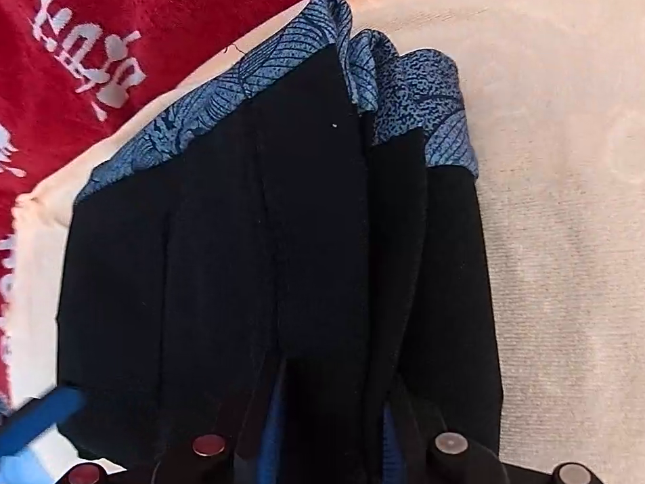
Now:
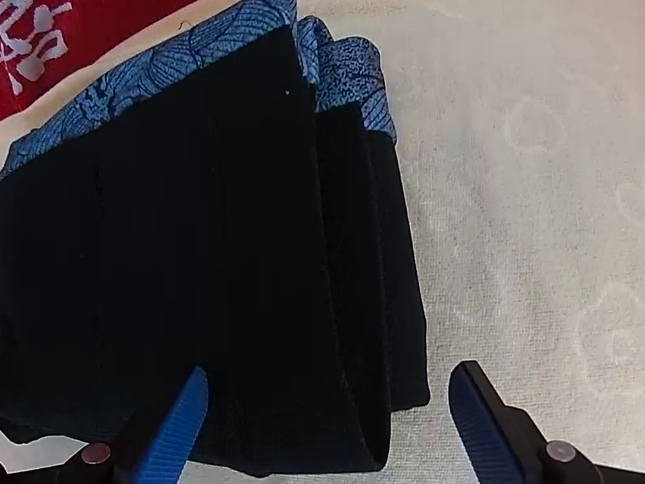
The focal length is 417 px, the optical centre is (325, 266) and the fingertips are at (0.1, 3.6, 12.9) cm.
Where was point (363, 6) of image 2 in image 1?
[444, 13]
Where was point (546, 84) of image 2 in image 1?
out of view
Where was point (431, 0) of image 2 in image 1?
[516, 1]
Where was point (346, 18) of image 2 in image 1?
[426, 28]
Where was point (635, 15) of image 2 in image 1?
out of view
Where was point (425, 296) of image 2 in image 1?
[506, 357]
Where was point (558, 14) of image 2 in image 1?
out of view
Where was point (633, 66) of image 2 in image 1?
out of view
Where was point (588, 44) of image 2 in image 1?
out of view
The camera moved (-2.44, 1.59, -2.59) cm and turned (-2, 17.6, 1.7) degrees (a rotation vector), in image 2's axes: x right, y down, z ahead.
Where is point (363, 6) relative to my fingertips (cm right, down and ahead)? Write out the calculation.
In image 1: (444, 13)
Lens distortion: too large to triangulate
Estimated depth ~ 21.4 cm
Right of the camera ~ 2.3 cm
Down from the camera ~ -15.5 cm
From the fingertips = (right, down, depth) - fingertips = (2.3, -15.5, 21.4) - (0.1, 3.6, 12.9) = (2.2, -19.1, 8.5) cm
Between the fingers? no
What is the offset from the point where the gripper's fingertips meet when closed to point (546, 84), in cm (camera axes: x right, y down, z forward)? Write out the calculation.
In image 1: out of view, so can't triangulate
Estimated depth ~ 18.9 cm
Right of the camera ~ 12.1 cm
Down from the camera ~ -9.9 cm
From the fingertips = (right, down, depth) - fingertips = (12.1, -9.9, 18.9) - (0.1, 3.6, 12.9) = (12.0, -13.5, 6.0) cm
Between the fingers? no
